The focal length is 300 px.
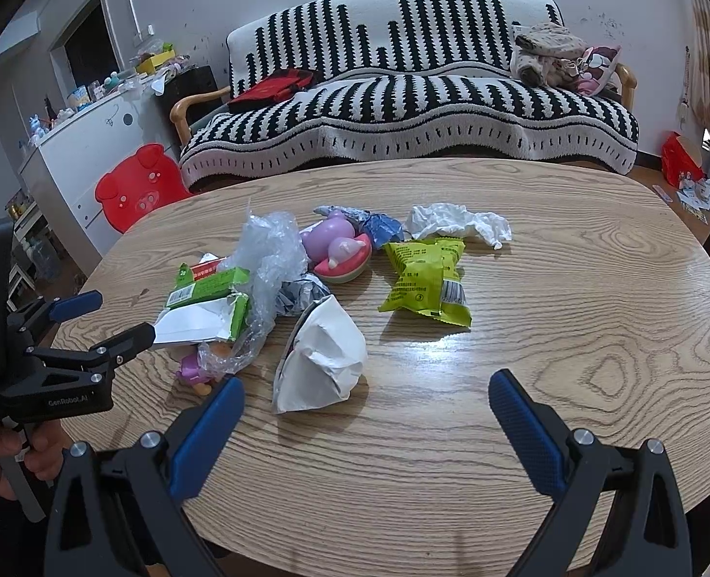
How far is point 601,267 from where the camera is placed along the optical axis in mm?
246

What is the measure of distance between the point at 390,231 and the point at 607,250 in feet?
0.873

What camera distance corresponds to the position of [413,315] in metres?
0.259

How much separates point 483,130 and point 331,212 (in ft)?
2.076

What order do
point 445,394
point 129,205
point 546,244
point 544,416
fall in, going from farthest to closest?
point 129,205
point 546,244
point 445,394
point 544,416

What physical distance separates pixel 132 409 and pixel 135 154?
3.301 feet

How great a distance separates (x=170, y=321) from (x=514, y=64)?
1240mm

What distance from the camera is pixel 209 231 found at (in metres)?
0.441

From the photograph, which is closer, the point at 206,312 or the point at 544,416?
the point at 544,416

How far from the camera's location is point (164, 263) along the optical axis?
1.359 feet

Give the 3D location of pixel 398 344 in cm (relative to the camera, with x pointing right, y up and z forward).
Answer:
(3.6, -4.6, 24.3)

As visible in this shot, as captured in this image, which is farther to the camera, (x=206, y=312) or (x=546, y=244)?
(x=546, y=244)

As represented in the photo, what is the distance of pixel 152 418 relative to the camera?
0.231m

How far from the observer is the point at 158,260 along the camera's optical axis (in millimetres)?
424

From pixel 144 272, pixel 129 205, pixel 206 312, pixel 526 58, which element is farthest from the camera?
pixel 129 205

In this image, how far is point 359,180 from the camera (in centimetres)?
44.5

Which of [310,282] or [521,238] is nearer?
[310,282]

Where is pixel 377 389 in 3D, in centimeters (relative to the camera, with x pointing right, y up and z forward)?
(1.7, -7.7, 22.1)

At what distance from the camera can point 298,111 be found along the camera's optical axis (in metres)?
0.797

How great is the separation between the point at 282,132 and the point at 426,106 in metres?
0.431

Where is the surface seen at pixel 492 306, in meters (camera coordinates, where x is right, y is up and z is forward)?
(0.123, -0.016, 0.247)

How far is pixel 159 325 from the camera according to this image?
23.0cm

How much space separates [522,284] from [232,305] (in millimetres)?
262
